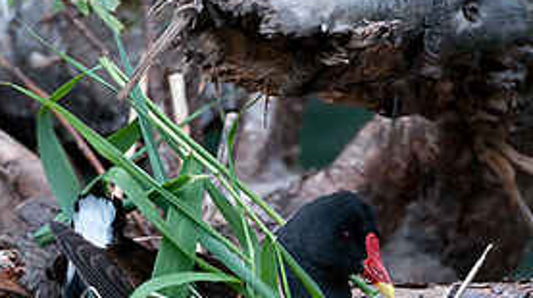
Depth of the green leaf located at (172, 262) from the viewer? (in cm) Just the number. 135
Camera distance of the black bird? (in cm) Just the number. 152
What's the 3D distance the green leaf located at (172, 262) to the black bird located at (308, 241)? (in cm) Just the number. 20
